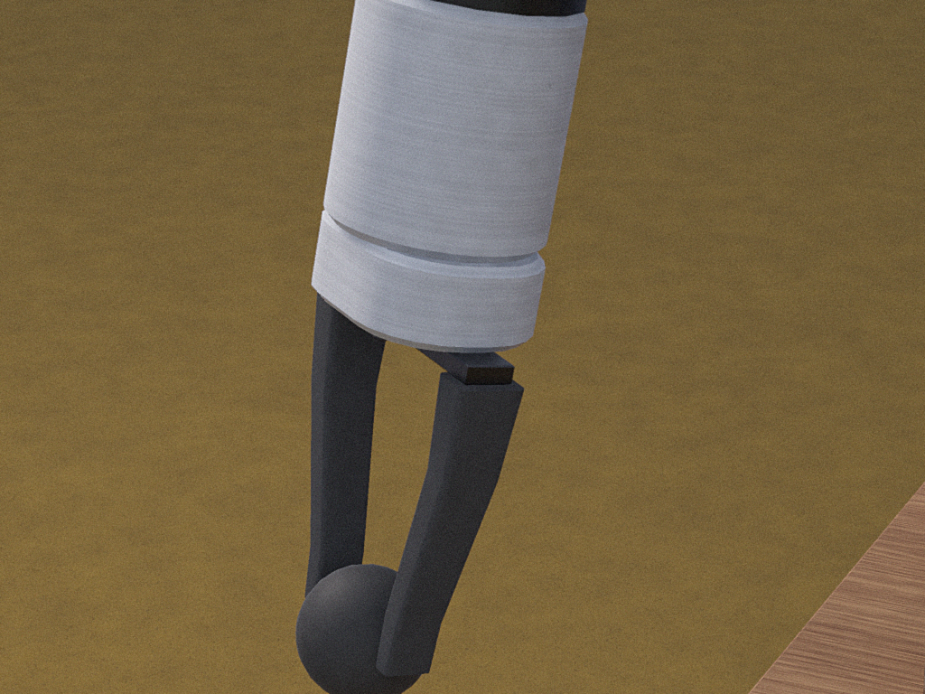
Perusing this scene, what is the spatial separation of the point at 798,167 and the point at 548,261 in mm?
610

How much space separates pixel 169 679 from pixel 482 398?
6.438ft

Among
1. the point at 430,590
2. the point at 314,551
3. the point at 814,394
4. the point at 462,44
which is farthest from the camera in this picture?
the point at 814,394

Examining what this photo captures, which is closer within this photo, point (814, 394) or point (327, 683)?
point (327, 683)

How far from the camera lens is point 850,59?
16.034 feet

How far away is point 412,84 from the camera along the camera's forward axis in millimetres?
736

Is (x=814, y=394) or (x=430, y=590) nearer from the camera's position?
(x=430, y=590)

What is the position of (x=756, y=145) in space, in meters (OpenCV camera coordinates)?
(0.484, -0.331, 4.375)

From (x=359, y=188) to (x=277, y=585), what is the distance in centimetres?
213.5

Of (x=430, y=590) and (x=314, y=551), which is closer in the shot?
(x=430, y=590)

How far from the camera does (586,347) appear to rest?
351.7cm

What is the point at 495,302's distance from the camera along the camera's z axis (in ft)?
2.474

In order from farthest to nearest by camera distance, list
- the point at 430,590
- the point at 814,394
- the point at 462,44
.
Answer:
the point at 814,394, the point at 430,590, the point at 462,44

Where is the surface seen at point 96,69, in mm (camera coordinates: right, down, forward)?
(-672, -509, 4876)

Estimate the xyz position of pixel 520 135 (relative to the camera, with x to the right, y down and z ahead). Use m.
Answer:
(0.016, -0.059, 0.743)

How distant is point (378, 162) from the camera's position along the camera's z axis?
0.746 m

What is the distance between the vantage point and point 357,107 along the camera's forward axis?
2.461ft

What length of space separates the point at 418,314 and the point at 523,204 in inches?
1.70

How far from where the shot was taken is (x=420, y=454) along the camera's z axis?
3.186 metres

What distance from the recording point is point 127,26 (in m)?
5.173

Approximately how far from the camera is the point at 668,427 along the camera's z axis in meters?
3.256

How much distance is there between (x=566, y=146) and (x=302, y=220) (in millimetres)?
558

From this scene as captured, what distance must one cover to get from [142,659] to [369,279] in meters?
1.998
